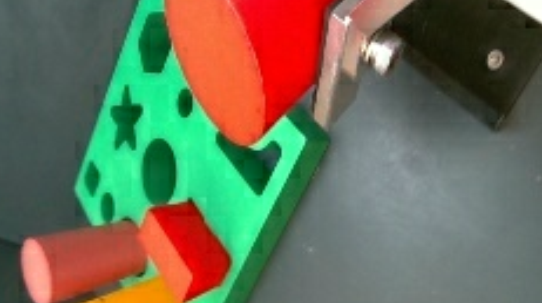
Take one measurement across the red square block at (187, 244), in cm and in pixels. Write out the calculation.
Real size ≈ 5.2 cm
Edges: (157, 265), (210, 229)
Apparent size = √((210 − 157)² + (265 − 229)²) = 64 px
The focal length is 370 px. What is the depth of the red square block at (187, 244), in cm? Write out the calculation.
Depth = focal length × real size / apparent size = 370 × 5.2 / 64 = 30.1 cm
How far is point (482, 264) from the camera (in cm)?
26.4
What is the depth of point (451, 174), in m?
0.276
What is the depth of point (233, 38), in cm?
11.4
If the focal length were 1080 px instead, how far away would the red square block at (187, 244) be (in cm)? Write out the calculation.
Depth = focal length × real size / apparent size = 1080 × 5.2 / 64 = 87.8 cm
